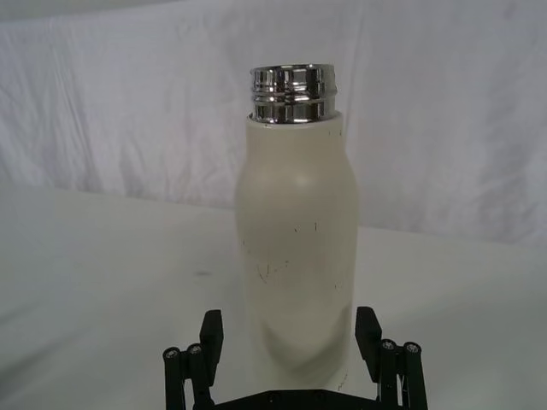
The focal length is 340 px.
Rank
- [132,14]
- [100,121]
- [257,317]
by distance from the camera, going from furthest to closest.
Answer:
1. [100,121]
2. [132,14]
3. [257,317]

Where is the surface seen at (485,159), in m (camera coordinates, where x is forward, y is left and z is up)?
(0.447, -0.278, 0.068)

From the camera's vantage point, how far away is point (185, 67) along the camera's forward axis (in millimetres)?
530

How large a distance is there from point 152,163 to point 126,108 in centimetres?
10.6

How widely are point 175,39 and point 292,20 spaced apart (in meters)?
0.191

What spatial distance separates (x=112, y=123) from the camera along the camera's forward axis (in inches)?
24.59

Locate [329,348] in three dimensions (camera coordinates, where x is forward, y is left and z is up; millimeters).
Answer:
(195, -30, -80)

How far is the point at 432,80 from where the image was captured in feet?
1.396

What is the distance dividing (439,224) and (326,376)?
0.377 meters

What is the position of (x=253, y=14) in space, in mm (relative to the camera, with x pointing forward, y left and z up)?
(463, 33, 272)

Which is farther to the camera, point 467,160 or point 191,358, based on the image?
point 467,160

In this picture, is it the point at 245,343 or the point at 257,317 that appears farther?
the point at 245,343

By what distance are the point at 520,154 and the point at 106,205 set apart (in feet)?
2.169

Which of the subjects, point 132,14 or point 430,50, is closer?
point 430,50

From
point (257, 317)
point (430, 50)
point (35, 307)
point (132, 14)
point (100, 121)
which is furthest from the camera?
point (100, 121)

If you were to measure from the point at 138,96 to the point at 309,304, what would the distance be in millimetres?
541

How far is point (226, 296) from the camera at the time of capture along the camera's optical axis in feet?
1.215

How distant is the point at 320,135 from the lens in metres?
0.150

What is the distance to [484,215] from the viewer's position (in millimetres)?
479

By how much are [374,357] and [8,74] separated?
2.721 ft

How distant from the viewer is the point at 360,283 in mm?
380

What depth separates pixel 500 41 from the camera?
1.274 feet

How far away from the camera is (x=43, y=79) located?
0.633 meters
